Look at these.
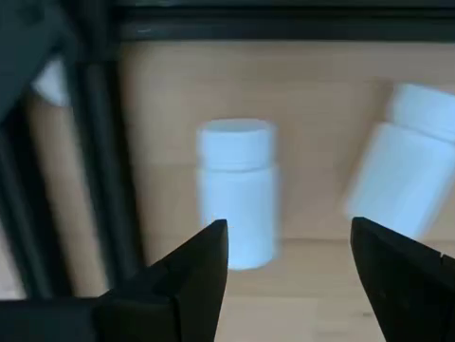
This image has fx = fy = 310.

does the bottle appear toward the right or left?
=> Right.
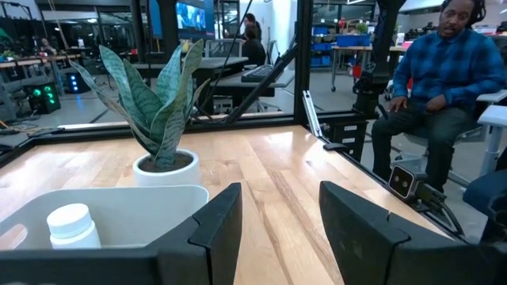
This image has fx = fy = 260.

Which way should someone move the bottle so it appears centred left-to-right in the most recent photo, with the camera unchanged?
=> Right.
